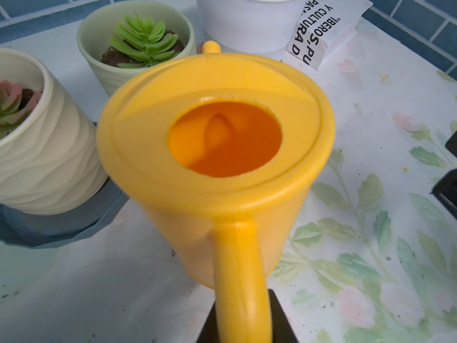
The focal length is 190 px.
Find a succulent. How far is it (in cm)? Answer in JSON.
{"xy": [142, 32], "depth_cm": 17.7}
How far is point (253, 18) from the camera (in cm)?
17.3
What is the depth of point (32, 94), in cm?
15.5
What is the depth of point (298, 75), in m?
0.085
